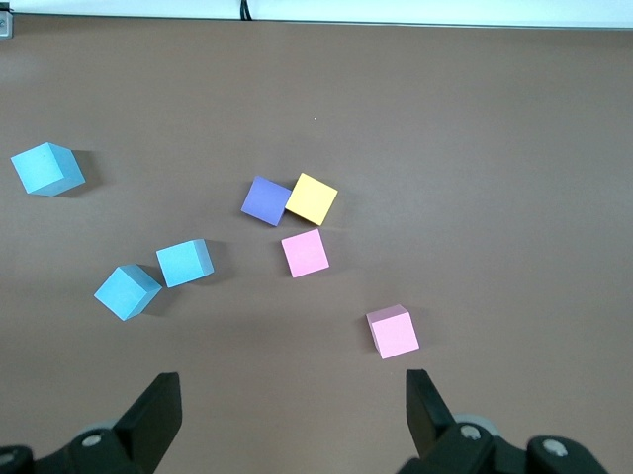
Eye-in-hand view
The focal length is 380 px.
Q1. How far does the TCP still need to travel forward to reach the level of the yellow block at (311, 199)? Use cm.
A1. 43.2

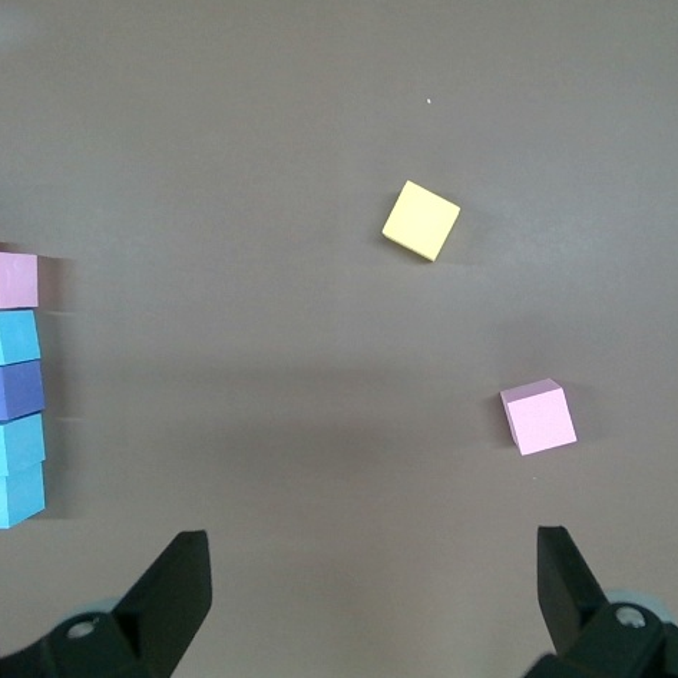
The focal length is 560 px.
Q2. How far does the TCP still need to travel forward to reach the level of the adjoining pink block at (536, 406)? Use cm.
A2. 41.3

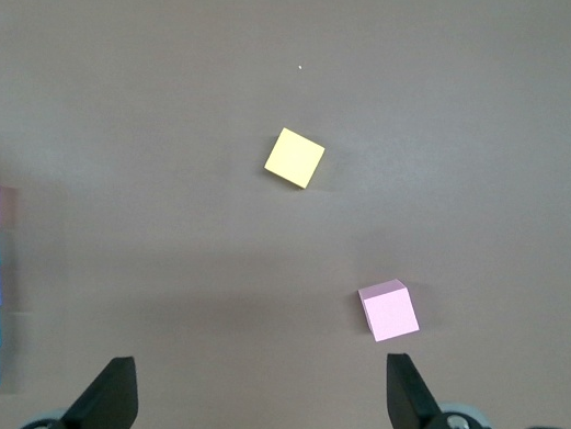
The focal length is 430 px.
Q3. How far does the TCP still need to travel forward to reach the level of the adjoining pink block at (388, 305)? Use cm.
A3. 38.9

